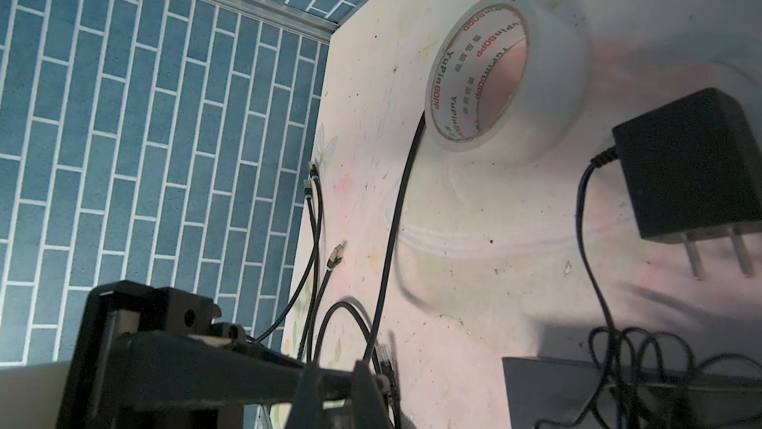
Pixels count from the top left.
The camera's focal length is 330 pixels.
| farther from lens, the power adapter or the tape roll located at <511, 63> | the tape roll |
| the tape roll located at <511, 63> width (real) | 3.8 inches |
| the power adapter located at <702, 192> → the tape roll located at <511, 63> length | 5.8 inches |
